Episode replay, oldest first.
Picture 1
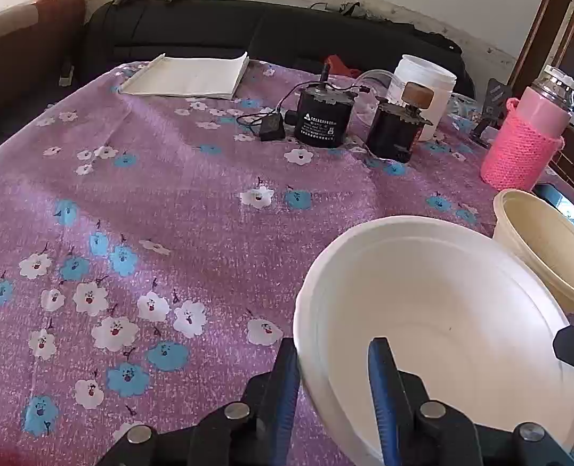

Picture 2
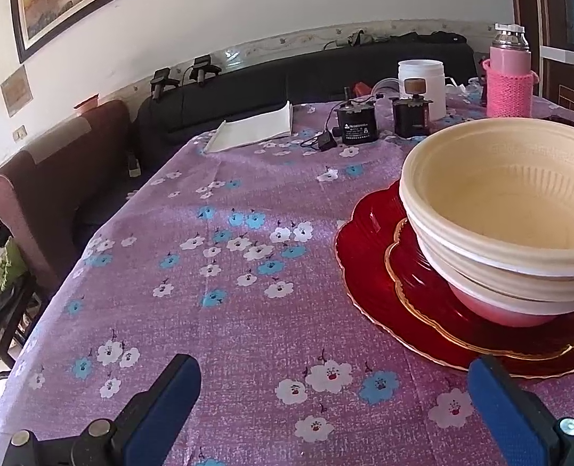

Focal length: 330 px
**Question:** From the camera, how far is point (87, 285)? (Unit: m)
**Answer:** 0.306

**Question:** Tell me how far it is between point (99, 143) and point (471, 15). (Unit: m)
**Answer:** 2.086

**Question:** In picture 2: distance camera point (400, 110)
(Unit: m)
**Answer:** 0.449

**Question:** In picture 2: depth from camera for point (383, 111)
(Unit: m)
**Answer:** 0.484

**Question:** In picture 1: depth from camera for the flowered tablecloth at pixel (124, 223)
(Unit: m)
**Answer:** 0.207

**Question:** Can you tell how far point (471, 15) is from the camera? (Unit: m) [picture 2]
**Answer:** 1.330

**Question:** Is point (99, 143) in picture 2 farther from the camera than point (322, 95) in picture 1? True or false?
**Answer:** True

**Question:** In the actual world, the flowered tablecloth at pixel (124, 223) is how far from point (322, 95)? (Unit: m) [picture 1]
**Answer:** 0.230

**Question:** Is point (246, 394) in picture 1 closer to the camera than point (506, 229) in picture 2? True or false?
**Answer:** True

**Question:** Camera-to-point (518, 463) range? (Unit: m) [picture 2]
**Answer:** 0.052

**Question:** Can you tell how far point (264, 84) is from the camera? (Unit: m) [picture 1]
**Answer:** 0.467

